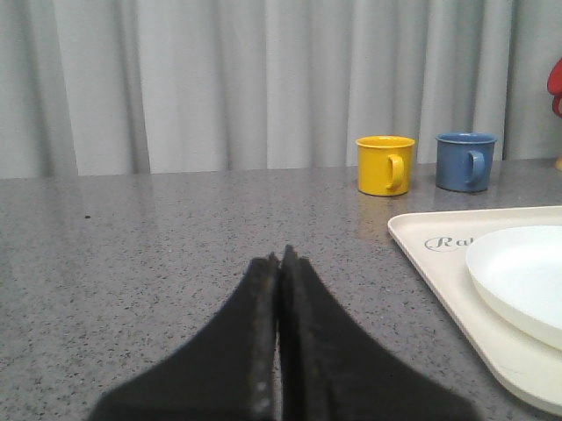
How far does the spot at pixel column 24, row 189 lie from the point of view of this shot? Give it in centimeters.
I'd estimate 65.2 centimeters.

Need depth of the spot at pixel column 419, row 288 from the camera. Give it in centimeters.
About 33.5 centimeters from the camera.

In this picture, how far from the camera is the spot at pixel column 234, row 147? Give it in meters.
It's roughly 0.726 meters from the lens.

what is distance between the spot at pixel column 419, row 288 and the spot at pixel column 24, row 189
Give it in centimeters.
Around 59.2 centimeters, point to point.

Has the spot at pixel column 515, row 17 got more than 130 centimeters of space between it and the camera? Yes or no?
No

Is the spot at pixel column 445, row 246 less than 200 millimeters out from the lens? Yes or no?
No

